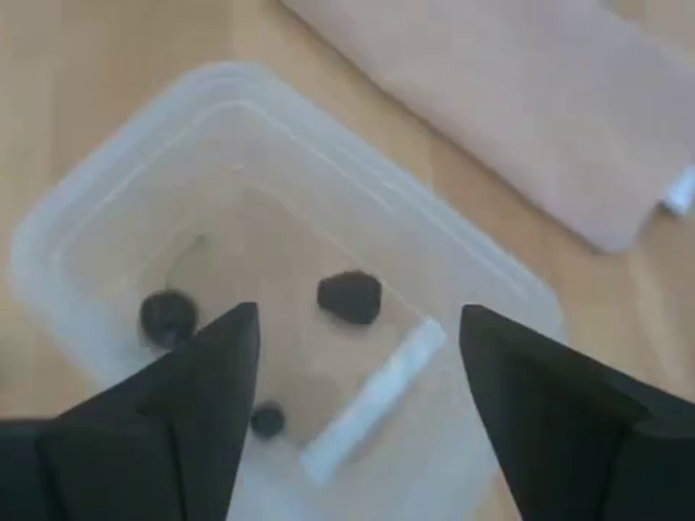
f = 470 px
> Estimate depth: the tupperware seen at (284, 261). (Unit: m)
0.21 m
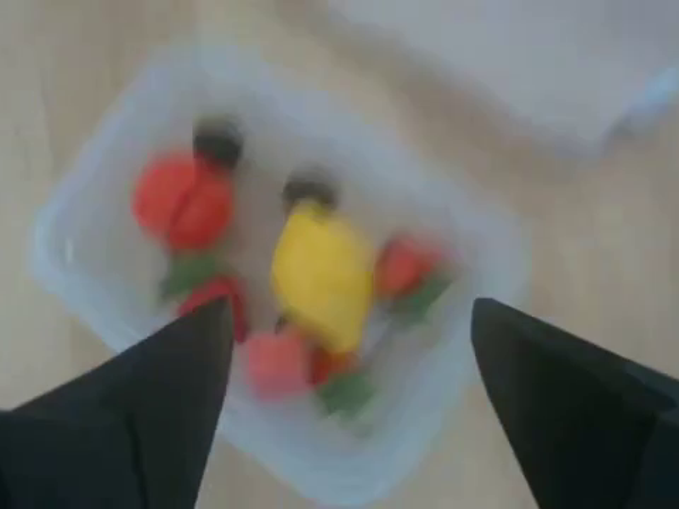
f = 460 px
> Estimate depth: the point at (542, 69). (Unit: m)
0.22 m
